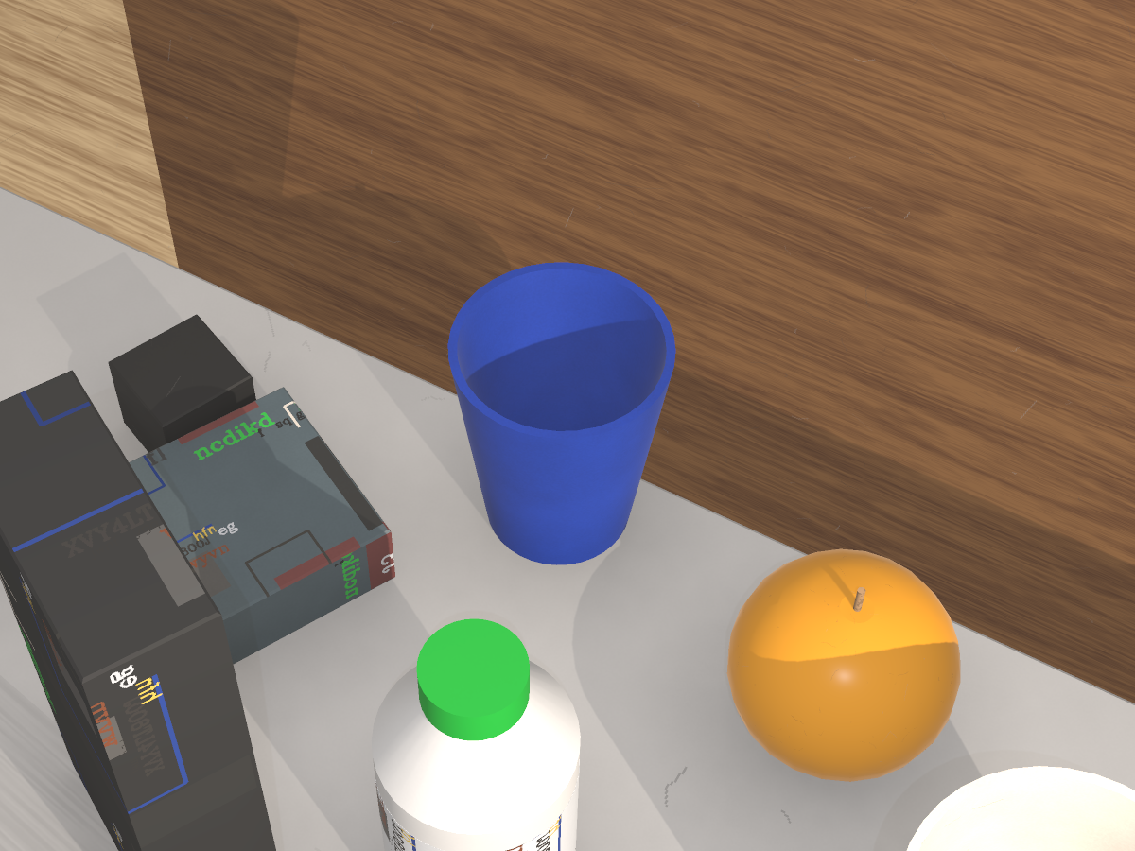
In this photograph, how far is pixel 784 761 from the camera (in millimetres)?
631

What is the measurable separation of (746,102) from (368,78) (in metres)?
0.226

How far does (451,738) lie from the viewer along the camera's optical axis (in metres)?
0.533

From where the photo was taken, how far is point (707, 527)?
0.713 meters

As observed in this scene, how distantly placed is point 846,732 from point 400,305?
24.17 inches

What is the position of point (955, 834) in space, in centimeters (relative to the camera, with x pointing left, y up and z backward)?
(-10.8, -11.3, -55.2)

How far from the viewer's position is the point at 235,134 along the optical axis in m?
1.130

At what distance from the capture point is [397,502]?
0.717 m

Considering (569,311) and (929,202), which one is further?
(929,202)

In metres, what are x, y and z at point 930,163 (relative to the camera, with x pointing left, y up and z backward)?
(-0.160, 0.116, -0.877)

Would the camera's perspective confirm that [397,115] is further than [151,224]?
No

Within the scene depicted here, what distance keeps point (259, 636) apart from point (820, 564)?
0.627 ft

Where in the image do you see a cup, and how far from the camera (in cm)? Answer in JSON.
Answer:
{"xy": [560, 379], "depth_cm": 70.4}

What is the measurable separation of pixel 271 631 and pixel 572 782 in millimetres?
158

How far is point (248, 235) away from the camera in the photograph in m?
1.199

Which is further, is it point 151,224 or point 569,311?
point 151,224

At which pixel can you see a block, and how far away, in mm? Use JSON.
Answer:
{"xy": [179, 383], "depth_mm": 702}

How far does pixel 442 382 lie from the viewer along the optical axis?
1.208 metres

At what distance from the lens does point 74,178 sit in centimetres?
183.8
